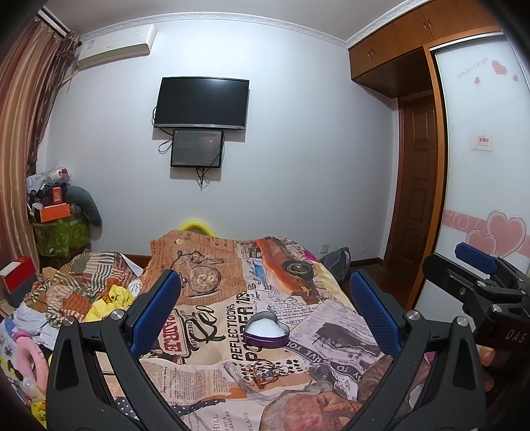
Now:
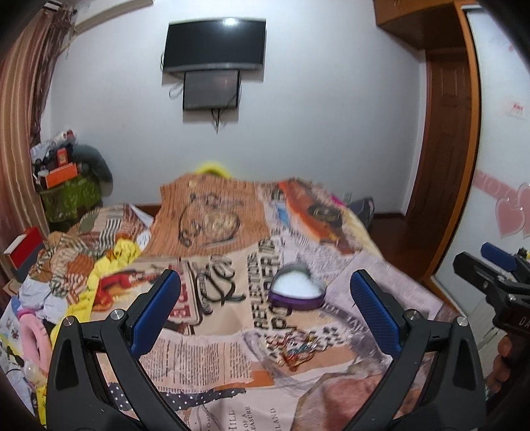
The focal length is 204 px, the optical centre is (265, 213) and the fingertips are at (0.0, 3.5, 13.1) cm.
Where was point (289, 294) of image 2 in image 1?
[260, 335]
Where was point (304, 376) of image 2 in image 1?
[270, 392]
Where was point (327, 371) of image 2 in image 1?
[287, 388]
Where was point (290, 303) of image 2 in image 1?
[261, 341]
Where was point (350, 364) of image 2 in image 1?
[306, 384]
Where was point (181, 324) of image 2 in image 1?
[174, 356]
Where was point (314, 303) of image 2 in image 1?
[281, 342]
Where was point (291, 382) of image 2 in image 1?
[260, 396]
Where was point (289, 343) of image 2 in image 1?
[259, 370]
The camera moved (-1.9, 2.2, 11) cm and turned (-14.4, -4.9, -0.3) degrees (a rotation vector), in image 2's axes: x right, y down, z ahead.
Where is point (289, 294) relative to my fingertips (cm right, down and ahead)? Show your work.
Same point in image 1: (260, 335)
Lens distortion: too large to triangulate
Depth by eye: about 33.1 cm
Right of the camera: about 4.2 cm
Down from the camera: about 14.0 cm
Offset = (right, down, depth) - fingertips = (4.2, 14.0, 33.1) - (0.0, 3.5, 13.1) = (4.2, 10.5, 20.0) cm
Between the fingers? no
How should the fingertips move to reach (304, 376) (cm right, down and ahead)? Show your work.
Same point in image 1: (270, 392)
Lens distortion: too large to triangulate
Depth by eye: about 18.9 cm
Right of the camera: about 4.9 cm
Down from the camera: about 20.1 cm
Offset = (right, down, depth) - fingertips = (4.9, 20.1, 18.9) - (0.0, 3.5, 13.1) = (4.9, 16.6, 5.8) cm
Between the fingers? no
